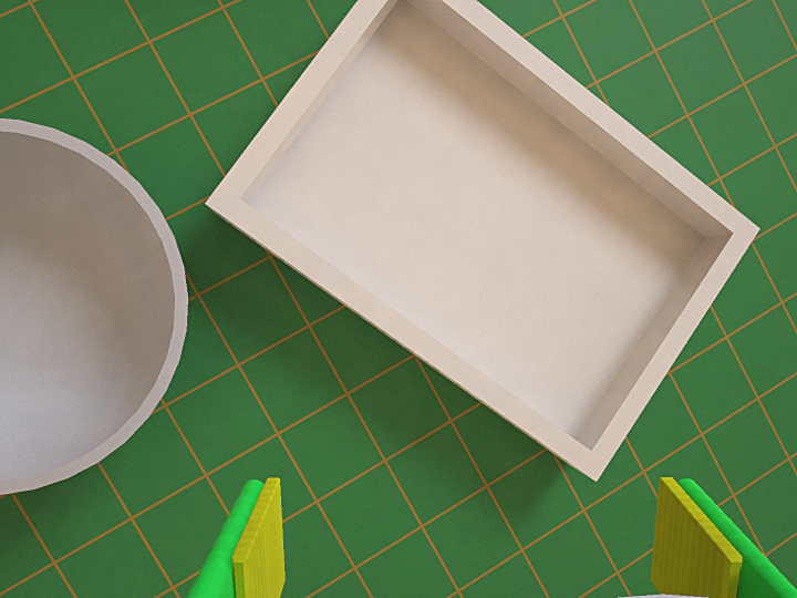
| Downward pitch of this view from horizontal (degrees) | 82 |
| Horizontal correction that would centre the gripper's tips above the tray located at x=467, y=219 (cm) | 7 |
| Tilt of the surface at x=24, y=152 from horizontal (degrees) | 63 |
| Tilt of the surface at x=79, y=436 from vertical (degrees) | 29 |
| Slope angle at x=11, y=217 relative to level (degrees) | 30 |
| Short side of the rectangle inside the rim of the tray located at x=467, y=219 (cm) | 8 |
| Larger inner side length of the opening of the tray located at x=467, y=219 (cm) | 12 |
